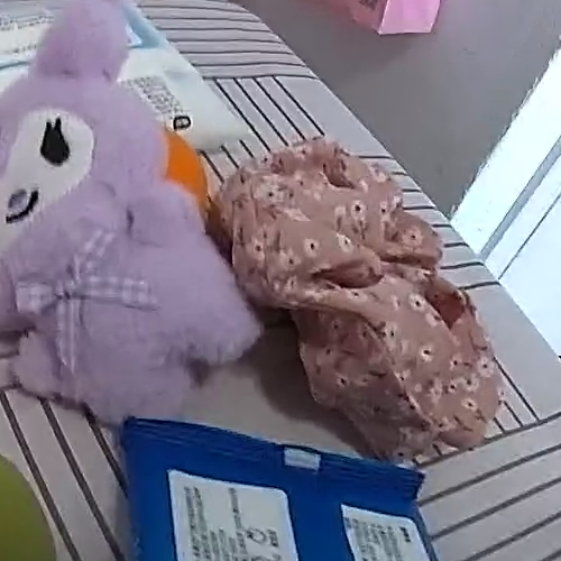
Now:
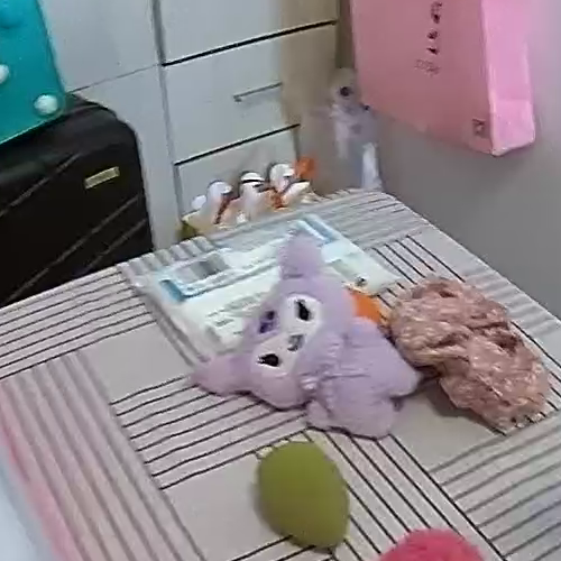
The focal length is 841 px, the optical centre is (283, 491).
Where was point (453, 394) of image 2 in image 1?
[321, 381]
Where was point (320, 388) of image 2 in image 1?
[50, 314]
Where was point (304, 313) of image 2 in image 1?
[57, 149]
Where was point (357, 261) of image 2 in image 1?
[182, 87]
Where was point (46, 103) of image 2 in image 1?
out of view
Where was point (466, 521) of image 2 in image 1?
out of view
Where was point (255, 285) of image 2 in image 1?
out of view
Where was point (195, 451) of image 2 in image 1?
out of view
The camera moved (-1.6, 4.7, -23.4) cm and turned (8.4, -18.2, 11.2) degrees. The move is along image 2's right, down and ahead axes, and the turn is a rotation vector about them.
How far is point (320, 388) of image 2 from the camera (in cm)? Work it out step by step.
Same point in image 1: (50, 314)
Lens distortion: too large to triangulate
Depth: about 44.2 cm
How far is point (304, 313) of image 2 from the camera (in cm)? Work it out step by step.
Same point in image 1: (57, 149)
Lens distortion: too large to triangulate
Depth: about 44.4 cm
